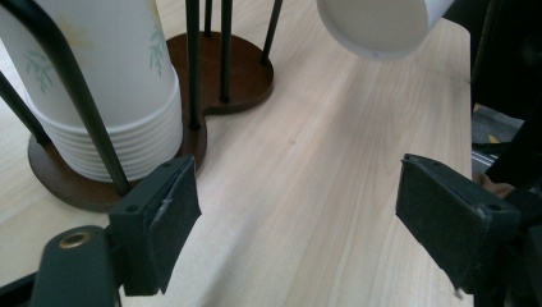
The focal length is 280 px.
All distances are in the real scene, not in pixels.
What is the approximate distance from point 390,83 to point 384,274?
8.25 inches

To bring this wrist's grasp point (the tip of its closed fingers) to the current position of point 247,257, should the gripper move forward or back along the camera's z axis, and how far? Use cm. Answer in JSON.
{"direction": "forward", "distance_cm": 5.0}

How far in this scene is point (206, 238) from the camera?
166 mm

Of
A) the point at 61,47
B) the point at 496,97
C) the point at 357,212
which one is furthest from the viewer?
the point at 496,97

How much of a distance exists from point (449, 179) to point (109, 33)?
0.12 metres

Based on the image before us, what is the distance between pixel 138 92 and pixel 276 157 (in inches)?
4.38

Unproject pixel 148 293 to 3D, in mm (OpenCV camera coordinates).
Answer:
(-32, 37, 73)

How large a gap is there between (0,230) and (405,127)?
304mm

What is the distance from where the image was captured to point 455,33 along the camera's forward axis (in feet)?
1.38

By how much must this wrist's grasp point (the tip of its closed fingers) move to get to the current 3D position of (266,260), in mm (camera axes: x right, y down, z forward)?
(-12, 56, 51)

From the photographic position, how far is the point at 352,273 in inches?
6.67

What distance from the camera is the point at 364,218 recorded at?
0.639ft

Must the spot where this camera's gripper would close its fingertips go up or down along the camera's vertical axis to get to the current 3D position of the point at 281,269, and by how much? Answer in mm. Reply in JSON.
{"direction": "down", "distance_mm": 61}

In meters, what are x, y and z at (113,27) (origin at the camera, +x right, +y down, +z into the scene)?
(-0.059, -0.047, 0.104)

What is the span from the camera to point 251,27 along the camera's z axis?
0.32 metres

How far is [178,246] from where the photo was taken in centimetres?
8.8

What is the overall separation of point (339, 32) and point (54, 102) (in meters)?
0.14

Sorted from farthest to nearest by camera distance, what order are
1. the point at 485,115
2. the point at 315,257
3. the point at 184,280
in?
the point at 485,115 > the point at 315,257 > the point at 184,280

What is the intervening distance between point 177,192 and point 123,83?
2.56 inches

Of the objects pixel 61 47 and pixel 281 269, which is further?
pixel 281 269

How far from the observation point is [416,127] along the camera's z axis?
266 millimetres

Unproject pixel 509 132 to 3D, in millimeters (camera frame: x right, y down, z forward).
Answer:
(1239, -111, 1431)

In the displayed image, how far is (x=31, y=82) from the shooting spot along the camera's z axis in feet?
0.38

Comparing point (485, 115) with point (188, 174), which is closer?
point (188, 174)

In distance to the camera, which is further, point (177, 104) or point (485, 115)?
point (485, 115)

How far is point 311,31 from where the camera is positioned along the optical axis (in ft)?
1.12

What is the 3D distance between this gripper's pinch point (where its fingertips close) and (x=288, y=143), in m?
0.11
